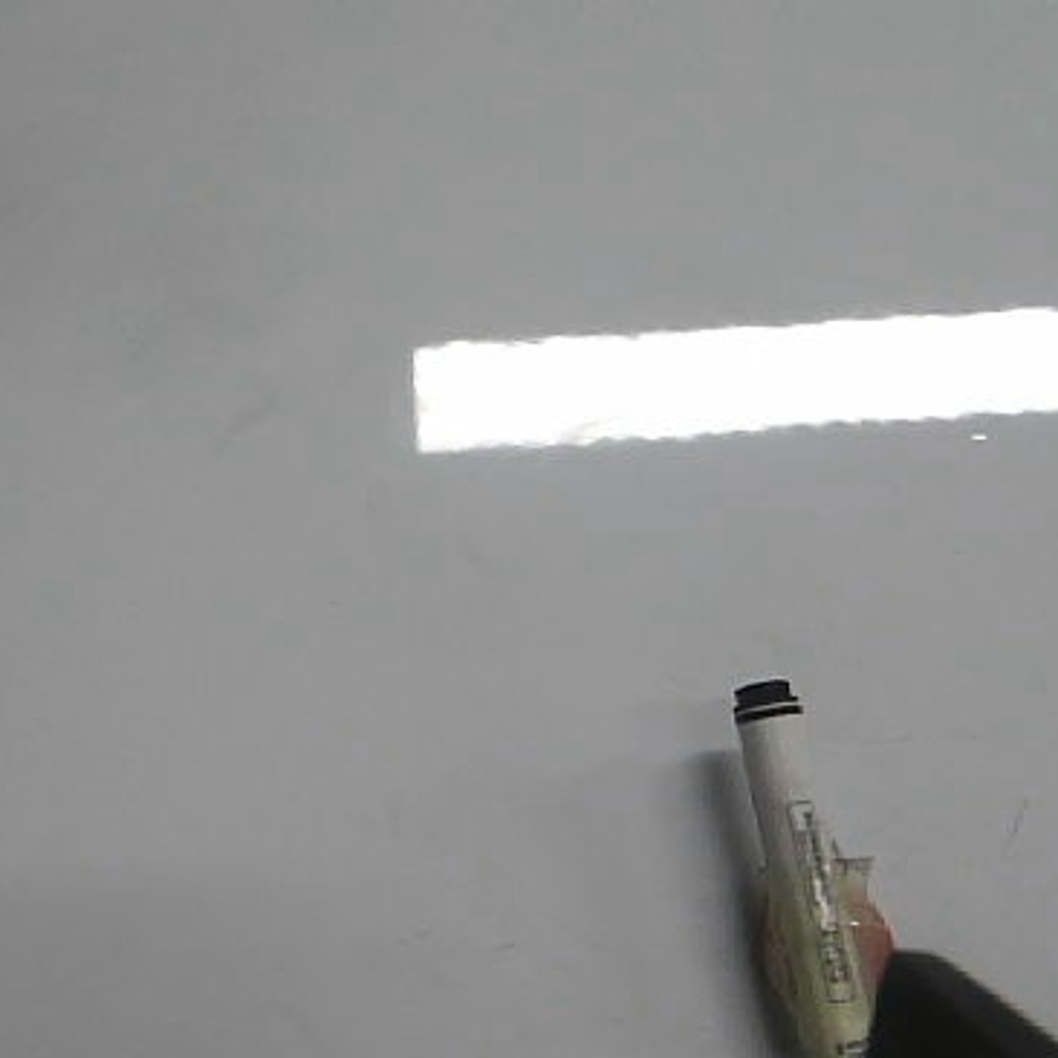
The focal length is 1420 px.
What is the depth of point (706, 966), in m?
0.34
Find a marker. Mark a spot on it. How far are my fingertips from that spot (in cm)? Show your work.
Where the fingertips would meet: at (396, 1040), depth: about 11.6 cm
Marker: at (819, 909), depth: about 32.4 cm
Forward = object depth - fingertip depth = 32.4 - 11.6 = 20.8 cm
Right of the fingertips: about 9.5 cm
Down from the fingertips: about 2.9 cm
Distance = sqrt(forward^2 + right^2 + down^2) = sqrt(20.8^2 + 9.5^2 + 2.9^2) = 23.0 cm
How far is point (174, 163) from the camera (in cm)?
40.0
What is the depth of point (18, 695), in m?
0.36
